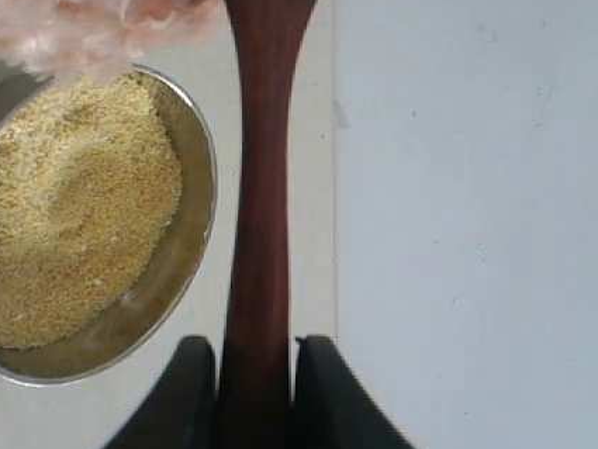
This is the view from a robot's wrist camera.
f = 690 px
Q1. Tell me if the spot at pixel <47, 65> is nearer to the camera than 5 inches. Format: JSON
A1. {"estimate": false}

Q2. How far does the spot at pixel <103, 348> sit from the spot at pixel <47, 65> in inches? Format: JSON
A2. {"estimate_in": 7.0}

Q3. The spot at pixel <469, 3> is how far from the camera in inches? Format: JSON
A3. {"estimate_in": 17.2}

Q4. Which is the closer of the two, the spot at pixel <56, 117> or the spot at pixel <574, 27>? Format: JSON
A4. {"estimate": "spot at pixel <56, 117>"}

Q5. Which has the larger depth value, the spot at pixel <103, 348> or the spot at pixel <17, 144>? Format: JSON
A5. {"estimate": "spot at pixel <103, 348>"}

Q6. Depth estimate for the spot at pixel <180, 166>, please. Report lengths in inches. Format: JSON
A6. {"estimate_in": 13.3}

